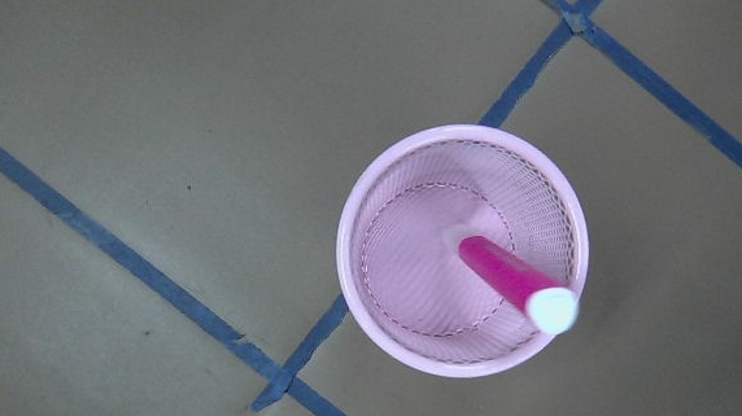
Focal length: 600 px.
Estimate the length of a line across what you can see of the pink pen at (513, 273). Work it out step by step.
Real span ≈ 1.4 cm
Opposite edges: (498, 291), (524, 262)
Apparent span = √((524 - 498)² + (291 - 262)²) = 39 px
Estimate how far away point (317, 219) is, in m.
0.312
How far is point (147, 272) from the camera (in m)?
0.312
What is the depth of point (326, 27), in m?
0.310
